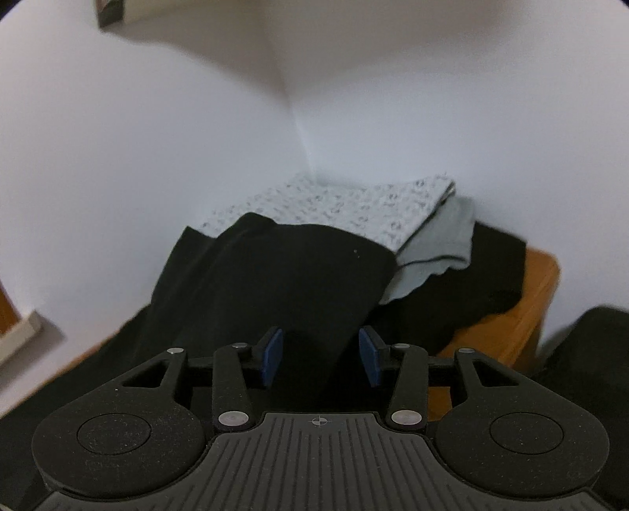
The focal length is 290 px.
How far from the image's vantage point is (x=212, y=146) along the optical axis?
470mm

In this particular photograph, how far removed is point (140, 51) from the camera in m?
0.342

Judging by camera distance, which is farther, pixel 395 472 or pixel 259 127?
pixel 259 127

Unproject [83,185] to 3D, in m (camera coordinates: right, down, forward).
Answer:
(-0.389, -0.130, 0.350)

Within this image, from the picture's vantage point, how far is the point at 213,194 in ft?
1.610

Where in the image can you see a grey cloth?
(440, 244)

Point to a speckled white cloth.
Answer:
[334,208]

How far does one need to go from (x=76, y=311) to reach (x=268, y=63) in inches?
21.00

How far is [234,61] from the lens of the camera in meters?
0.389

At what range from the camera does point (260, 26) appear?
1.232 feet

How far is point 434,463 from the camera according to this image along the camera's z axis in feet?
0.144

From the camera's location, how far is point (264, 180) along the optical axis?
20.06 inches

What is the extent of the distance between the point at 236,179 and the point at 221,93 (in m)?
0.161

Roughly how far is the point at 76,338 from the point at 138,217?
244mm

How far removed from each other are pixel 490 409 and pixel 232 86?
523 millimetres

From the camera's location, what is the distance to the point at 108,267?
0.399 m

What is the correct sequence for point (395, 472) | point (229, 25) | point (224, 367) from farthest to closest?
point (229, 25) > point (224, 367) > point (395, 472)

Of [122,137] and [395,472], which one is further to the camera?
[122,137]

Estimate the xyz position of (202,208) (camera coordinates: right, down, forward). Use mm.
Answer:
(-212, -99, 485)
